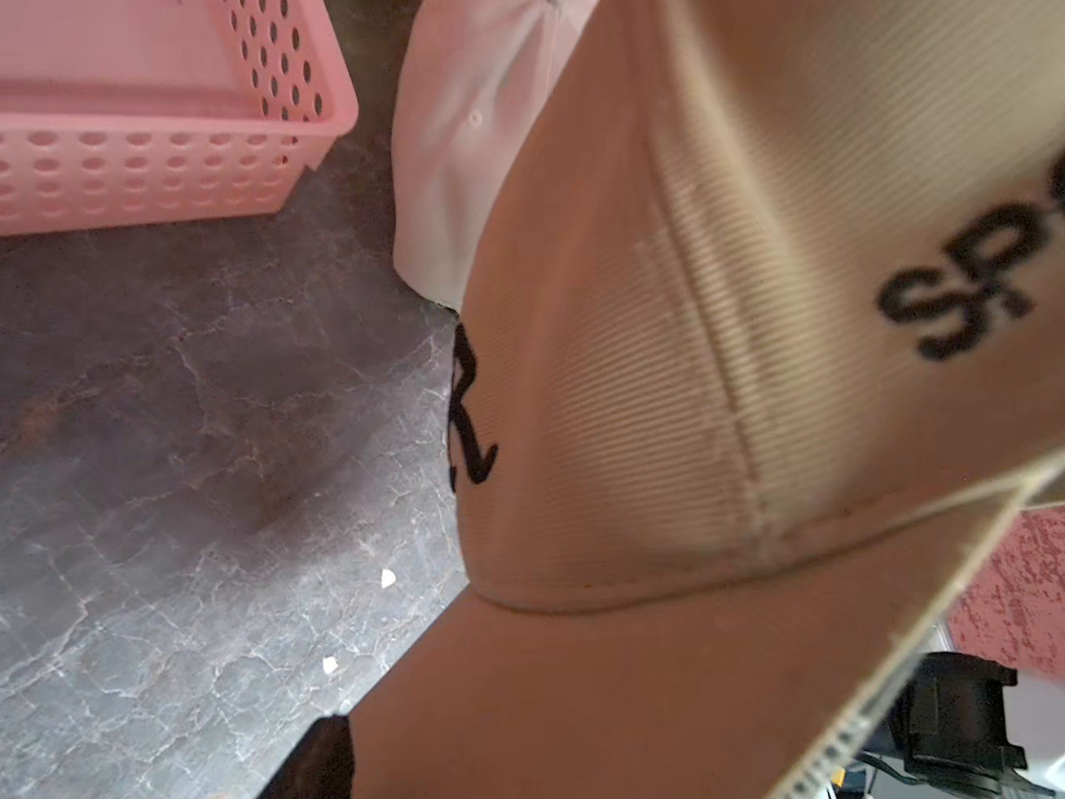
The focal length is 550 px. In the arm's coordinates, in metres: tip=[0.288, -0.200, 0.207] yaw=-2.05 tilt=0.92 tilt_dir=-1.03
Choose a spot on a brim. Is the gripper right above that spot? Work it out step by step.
Brim: at (609, 797)
Where the gripper would land: (245, 651)
Error right in the picture ≈ -0.001 m
Error up in the picture ≈ 0.000 m
Picture right, in the arm's axes = (cos(yaw), sin(yaw)) = (cos(-2.05), sin(-2.05)) = (-0.461, -0.887)
Picture up, in the arm's axes = (-sin(yaw), cos(yaw)) = (0.887, -0.461)
Move = error right · picture right + error up · picture up = -0.001 · (-0.461, -0.887) + 0.000 · (0.887, -0.461) = (0.000, 0.001) m
New position = tip + move = (0.288, -0.200) + (0.000, 0.001) = (0.288, -0.199) m
Distance to move = √(0.000² + 0.001²) = 0.001 m
Lined up (within 0.02 m)? 0.001 < 0.02, so yes
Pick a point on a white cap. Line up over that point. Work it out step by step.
White cap: at (505, 6)
Where the gripper would land: (245, 651)
Error right in the picture ≈ 0.071 m
Error up in the picture ≈ 0.295 m
Picture right, in the arm's axes = (cos(yaw), sin(yaw)) = (cos(-2.05), sin(-2.05)) = (-0.461, -0.887)
Picture up, in the arm's axes = (-sin(yaw), cos(yaw)) = (0.887, -0.461)
Move = error right · picture right + error up · picture up = 0.071 · (-0.461, -0.887) + 0.295 · (0.887, -0.461) = (0.229, -0.199) m
New position = tip + move = (0.288, -0.200) + (0.229, -0.199) = (0.517, -0.399) m
Distance to move = √(0.229² + (-0.199)²) = 0.303 m
Already lined up (within 0.02 m)? 0.303 ≥ 0.02, so no
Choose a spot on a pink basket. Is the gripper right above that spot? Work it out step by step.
Pink basket: at (130, 84)
Where the gripper would land: (245, 651)
Error right in the picture ≈ -0.082 m
Error up in the picture ≈ 0.251 m
Picture right, in the arm's axes = (cos(yaw), sin(yaw)) = (cos(-2.05), sin(-2.05)) = (-0.461, -0.887)
Picture up, in the arm's axes = (-sin(yaw), cos(yaw)) = (0.887, -0.461)
Move = error right · picture right + error up · picture up = -0.082 · (-0.461, -0.887) + 0.251 · (0.887, -0.461) = (0.260, -0.043) m
New position = tip + move = (0.288, -0.200) + (0.260, -0.043) = (0.548, -0.243) m
Distance to move = √(0.260² + (-0.043)²) = 0.264 m
Lined up (within 0.02 m)? 0.264 ≥ 0.02, so no
